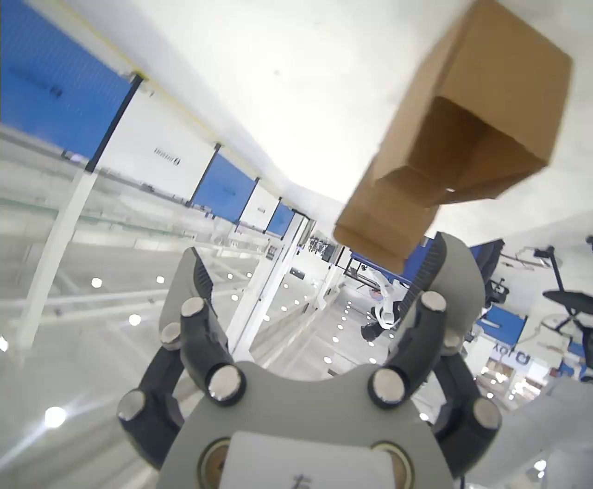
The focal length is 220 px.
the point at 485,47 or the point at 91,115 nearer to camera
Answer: point at 485,47
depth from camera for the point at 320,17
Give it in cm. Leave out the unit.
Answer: 18.9
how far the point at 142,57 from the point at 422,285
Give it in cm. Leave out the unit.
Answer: 302.4
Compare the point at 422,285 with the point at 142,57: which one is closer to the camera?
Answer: point at 422,285
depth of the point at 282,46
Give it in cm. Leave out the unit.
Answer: 23.9
